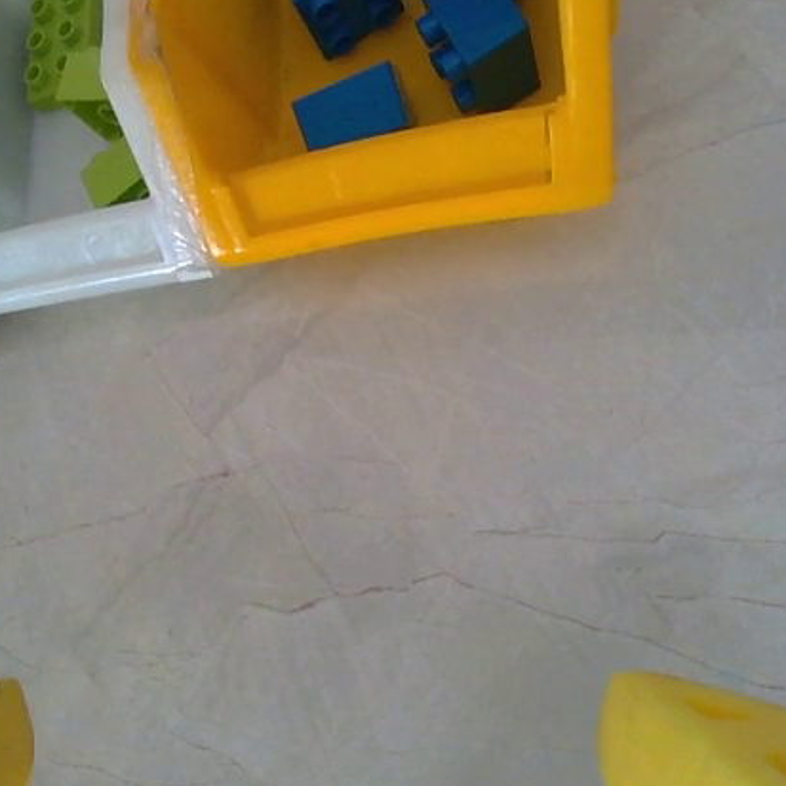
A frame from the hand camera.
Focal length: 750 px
> If a spotlight crossed the photo starting at the right edge, would it light the orange-yellow bin at pixel 225,54 after or before lighting the centre?
after
> Which way does the yellow-green lego at pixel 73,19 travel if it's shoved outward, away from the photo's middle, right or left?
left
> Is nudging the yellow-green lego at pixel 73,19 to the right in the camera frame the way to close the gap between it and the gripper?
yes
